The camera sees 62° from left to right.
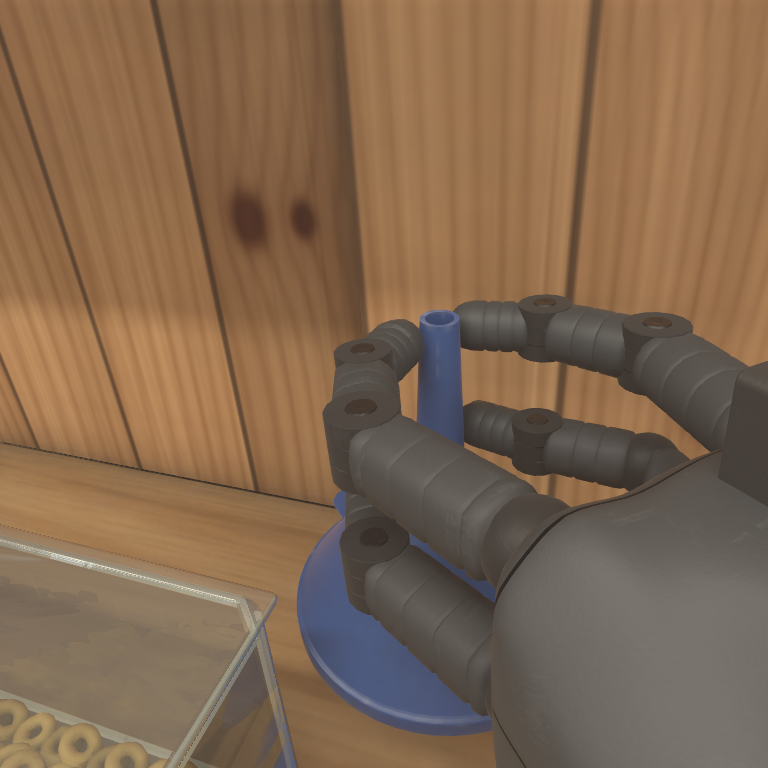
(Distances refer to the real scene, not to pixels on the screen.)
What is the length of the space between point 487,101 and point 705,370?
0.164 meters

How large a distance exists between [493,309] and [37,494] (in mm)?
414

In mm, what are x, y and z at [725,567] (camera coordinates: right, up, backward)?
(46, -25, -86)

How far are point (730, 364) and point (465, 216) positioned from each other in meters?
0.164

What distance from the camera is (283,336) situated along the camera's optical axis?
380mm

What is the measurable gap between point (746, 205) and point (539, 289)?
0.086 meters

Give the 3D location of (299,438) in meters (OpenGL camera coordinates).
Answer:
(-0.055, -0.036, -0.418)

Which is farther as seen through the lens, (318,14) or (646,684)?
(318,14)

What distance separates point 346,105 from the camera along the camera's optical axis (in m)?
0.280

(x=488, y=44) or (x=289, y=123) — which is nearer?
(x=488, y=44)

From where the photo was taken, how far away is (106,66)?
33.0 cm

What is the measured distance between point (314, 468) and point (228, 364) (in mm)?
89

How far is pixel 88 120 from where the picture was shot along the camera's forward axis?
350mm

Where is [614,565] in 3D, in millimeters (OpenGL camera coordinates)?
(32, -25, -89)

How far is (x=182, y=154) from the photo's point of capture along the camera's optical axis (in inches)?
13.42

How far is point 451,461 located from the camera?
4.77 inches

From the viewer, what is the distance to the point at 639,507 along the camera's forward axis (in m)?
0.097

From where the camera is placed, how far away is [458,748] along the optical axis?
293 mm

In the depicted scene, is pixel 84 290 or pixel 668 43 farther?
pixel 84 290

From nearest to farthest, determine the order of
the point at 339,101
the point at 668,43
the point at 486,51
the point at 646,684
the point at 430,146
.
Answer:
the point at 646,684 → the point at 668,43 → the point at 486,51 → the point at 430,146 → the point at 339,101

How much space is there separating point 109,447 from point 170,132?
256 mm

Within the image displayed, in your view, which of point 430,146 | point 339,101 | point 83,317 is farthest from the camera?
point 83,317

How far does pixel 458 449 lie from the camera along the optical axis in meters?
0.124
